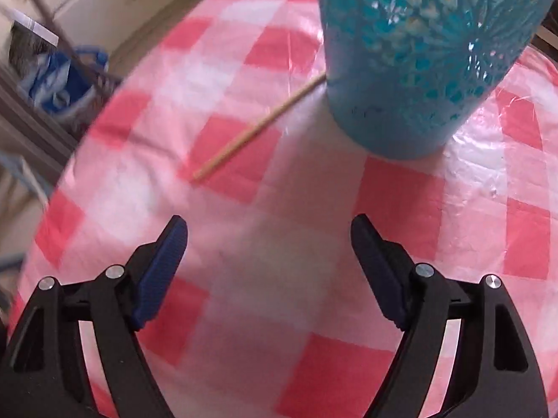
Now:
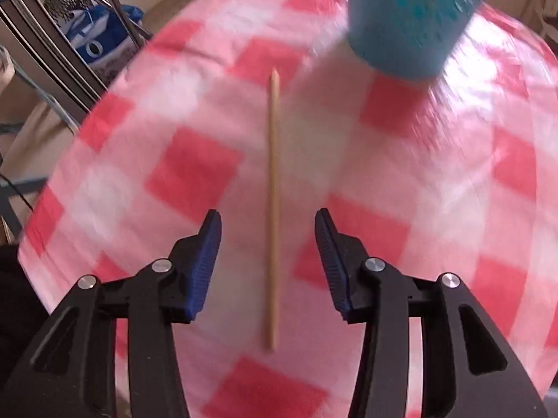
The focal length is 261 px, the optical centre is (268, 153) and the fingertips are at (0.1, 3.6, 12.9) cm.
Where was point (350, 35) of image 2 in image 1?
[332, 104]
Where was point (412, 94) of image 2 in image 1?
[414, 183]
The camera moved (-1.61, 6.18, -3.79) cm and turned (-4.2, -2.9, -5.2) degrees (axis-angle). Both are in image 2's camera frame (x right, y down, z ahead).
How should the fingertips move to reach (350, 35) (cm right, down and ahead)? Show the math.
Same point in image 1: (332, 104)
Lens distortion: too large to triangulate
Depth by eye ≈ 20.1 cm
Right of the camera ≈ 7.1 cm
Down from the camera ≈ -10.2 cm
Offset = (right, down, depth) - fingertips = (7.1, -10.2, 20.1) - (0.1, 3.6, 12.9) = (7.0, -13.8, 7.2) cm
Between the fingers? no
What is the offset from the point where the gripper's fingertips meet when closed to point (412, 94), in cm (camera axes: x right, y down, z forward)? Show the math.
Same point in image 1: (414, 183)
Lens distortion: too large to triangulate
Depth by eye ≈ 17.6 cm
Right of the camera ≈ 11.1 cm
Down from the camera ≈ -4.5 cm
Offset = (right, down, depth) - fingertips = (11.1, -4.5, 17.6) - (0.1, 3.6, 12.9) = (11.0, -8.1, 4.7) cm
Between the fingers? no
